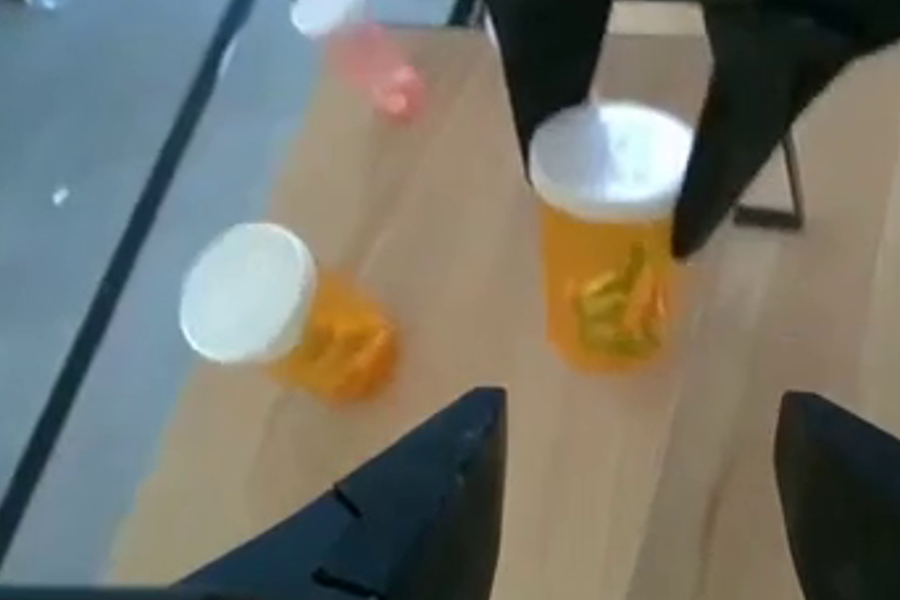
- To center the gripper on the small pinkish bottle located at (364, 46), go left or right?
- left
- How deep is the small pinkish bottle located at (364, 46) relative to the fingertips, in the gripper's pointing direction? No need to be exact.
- 24 centimeters
